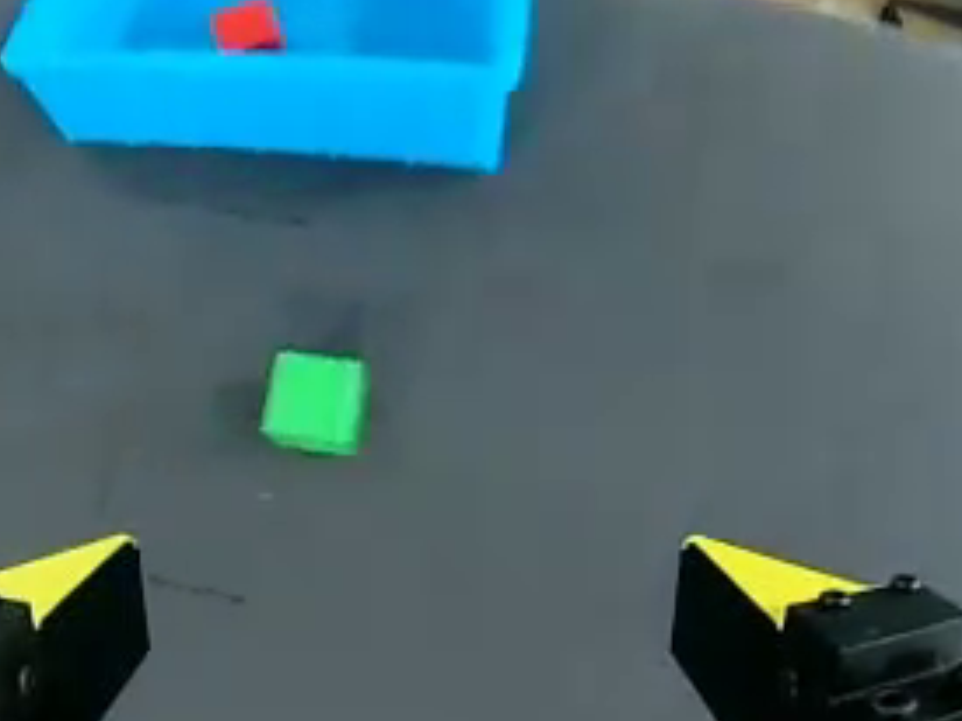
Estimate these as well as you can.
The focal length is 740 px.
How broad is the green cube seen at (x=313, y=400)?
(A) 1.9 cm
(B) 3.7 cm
(B) 3.7 cm

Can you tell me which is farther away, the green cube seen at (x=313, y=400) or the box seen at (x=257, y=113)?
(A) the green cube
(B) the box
(B) the box

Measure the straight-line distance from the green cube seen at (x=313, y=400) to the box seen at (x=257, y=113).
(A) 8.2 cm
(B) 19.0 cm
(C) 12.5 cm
(C) 12.5 cm

